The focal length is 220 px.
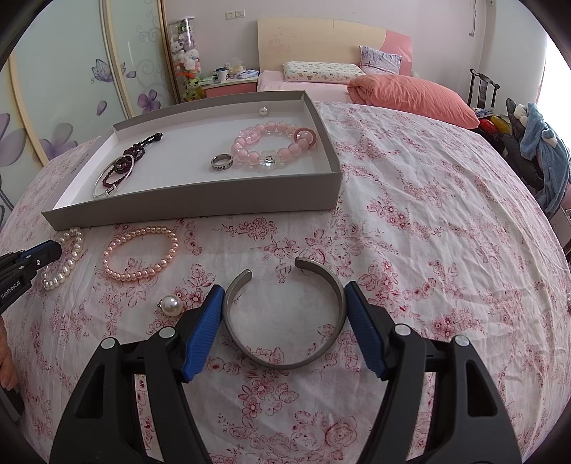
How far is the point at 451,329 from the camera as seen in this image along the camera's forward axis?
99mm

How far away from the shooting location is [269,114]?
272 mm

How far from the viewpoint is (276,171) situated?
0.191m

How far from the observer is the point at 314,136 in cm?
20.4

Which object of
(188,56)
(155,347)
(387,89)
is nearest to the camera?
(155,347)

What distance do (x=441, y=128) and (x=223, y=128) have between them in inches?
14.51

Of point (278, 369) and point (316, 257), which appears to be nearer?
point (278, 369)

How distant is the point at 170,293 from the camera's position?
0.403 feet

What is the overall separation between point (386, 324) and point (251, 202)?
113 mm

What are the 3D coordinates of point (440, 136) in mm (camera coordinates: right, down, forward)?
(249, -152, 264)

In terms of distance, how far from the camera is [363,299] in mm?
95

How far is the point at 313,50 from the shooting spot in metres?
1.452

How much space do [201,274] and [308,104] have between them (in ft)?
0.752

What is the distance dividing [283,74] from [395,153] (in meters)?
1.785

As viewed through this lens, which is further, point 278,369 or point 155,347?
point 278,369

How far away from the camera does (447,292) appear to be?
11.6 cm

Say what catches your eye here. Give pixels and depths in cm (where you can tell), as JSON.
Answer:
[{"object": "orange duvet", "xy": [410, 96], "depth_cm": 78.0}, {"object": "tray", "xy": [193, 202], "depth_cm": 14.5}, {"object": "pink pearl bracelet", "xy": [141, 255]}, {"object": "pearl earring", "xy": [170, 305], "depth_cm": 10.8}, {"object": "open silver cuff bangle", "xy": [286, 361]}, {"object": "ring", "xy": [222, 163]}]

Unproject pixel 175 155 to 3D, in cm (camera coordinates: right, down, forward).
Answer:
(-12.6, -8.7, 22.0)
